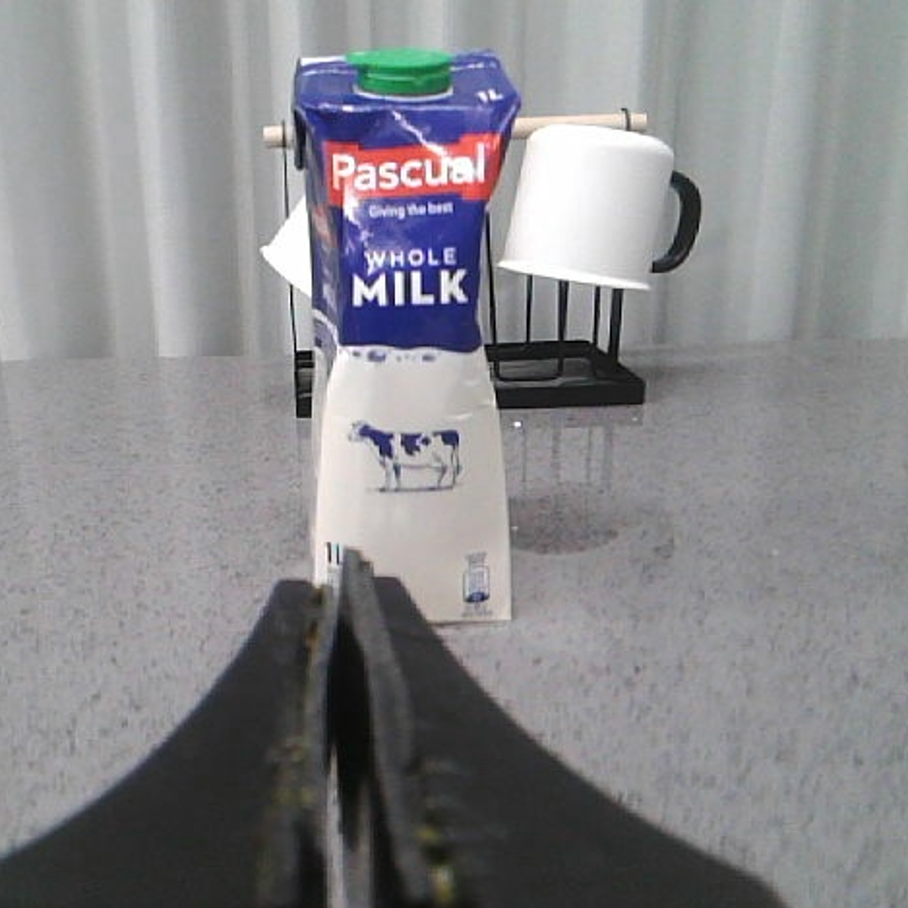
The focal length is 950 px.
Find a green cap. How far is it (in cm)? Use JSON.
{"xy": [399, 72], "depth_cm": 30.5}
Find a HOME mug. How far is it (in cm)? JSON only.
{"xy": [593, 184], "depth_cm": 55.2}
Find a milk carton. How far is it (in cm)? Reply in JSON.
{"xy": [403, 126], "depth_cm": 29.9}
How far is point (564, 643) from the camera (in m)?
0.346
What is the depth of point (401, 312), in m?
0.305
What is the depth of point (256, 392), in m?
0.680
